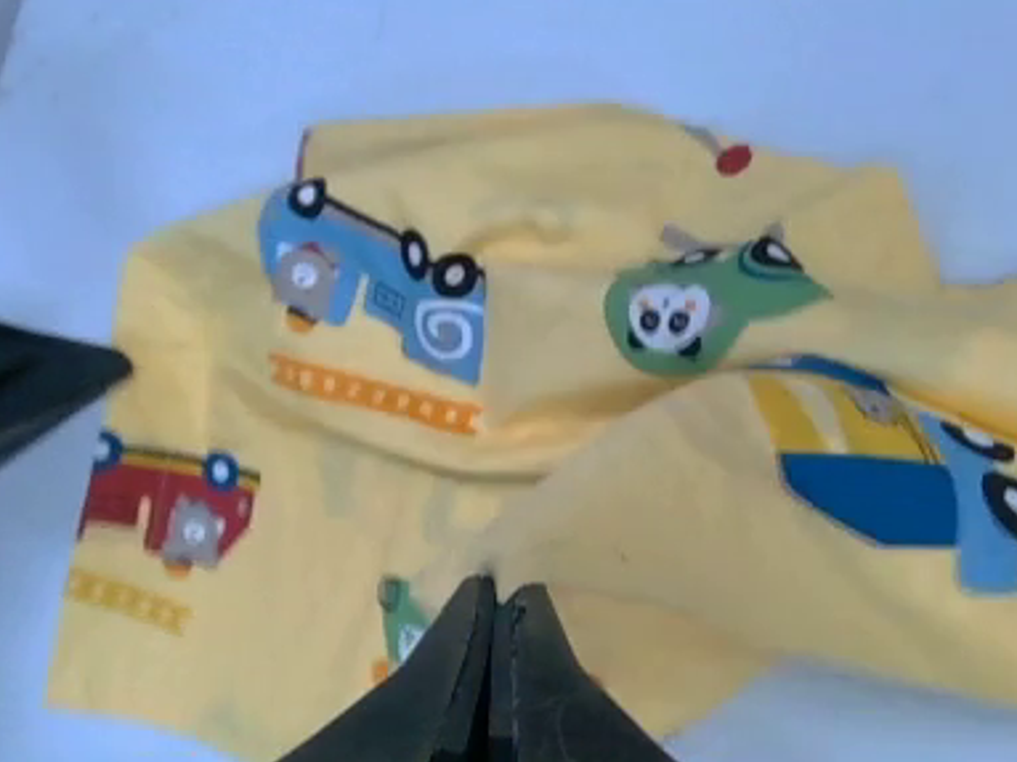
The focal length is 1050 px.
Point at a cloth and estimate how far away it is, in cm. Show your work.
Pixel: (638, 362)
Edges: (705, 132), (725, 697)
Span in pixels = √((725 - 705)² + (697 - 132)²) = 565 px
Actual span ≈ 19.7 cm
Depth = focal length × actual span / span in pixels = 1050 × 19.7 / 565 = 36.6 cm
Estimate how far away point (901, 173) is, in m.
0.338
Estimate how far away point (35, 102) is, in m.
0.597
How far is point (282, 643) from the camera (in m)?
0.437
